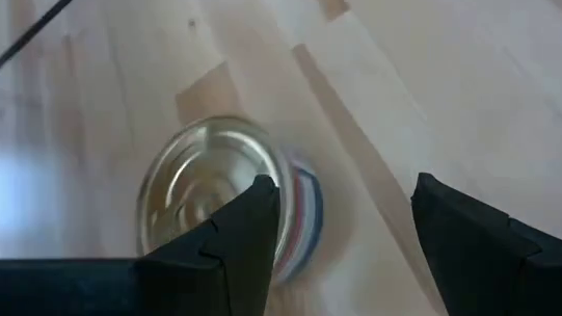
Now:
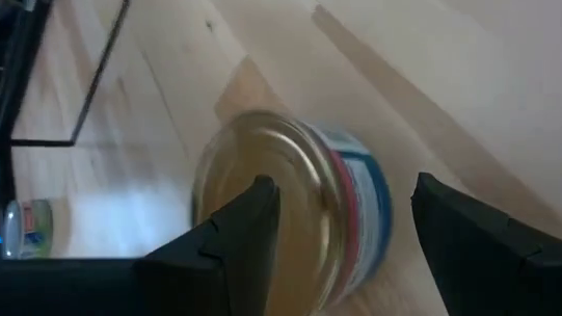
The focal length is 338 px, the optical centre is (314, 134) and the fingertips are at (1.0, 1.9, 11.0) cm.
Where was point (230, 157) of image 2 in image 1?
[195, 150]
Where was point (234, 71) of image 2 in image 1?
[206, 71]
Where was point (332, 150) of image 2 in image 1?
[293, 166]
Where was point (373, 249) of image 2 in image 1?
[302, 253]
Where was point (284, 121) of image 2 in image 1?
[260, 131]
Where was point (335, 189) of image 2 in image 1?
[290, 199]
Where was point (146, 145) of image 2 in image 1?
[82, 113]
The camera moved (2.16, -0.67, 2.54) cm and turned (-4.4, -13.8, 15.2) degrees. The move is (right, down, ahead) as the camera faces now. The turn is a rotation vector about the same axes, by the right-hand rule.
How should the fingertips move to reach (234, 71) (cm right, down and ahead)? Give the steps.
Match in image 1: (206, 71)
Lens distortion: small
Without the rotation = (206, 71) rotated by (4.4, 13.8, -15.2) degrees = (274, 67)
Parallax in x = 274 - 234 = 40 px
Pixels from centre = 274 - 314 = -40 px
Depth = (focal length * move right - pixels from centre * move ahead) / parallax = (338 * 2.16 - (-40) * 2.54) / 40 = (730.08 - (-101.6)) / 40 = 831.68 / 40 = 20.8 cm
Right of the camera = (x - centre x) * depth / focal length = (234 - 314) * 20.8 / 338 = -4.9 cm
Down from the camera = (y - centre y) * depth / focal length = (71 - 134) * 20.8 / 338 = -3.9 cm
From the fingertips = (right, down, depth) - fingertips = (-4.9, -3.9, 20.8) - (1.0, 1.9, 11.0) = (-5.9, -5.8, 9.8) cm
Between the fingers? no
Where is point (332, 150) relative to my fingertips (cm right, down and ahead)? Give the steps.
Match in image 1: (293, 166)
Lens distortion: small
Without the rotation = (293, 166) rotated by (4.4, 13.8, -15.2) degrees = (380, 134)
Parallax in x = 380 - 332 = 48 px
Pixels from centre = 380 - 314 = 66 px
Depth = (focal length * move right - pixels from centre * move ahead) / parallax = (338 * 2.16 - 66 * 2.54) / 48 = (730.08 - 167.64) / 48 = 562.44 / 48 = 11.7 cm
Right of the camera = (x - centre x) * depth / focal length = (332 - 314) * 11.7 / 338 = 0.6 cm
Down from the camera = (y - centre y) * depth / focal length = (150 - 134) * 11.7 / 338 = 0.6 cm
From the fingertips = (right, down, depth) - fingertips = (0.6, 0.6, 11.7) - (1.0, 1.9, 11.0) = (-0.4, -1.3, 0.7) cm
Between the fingers? maybe
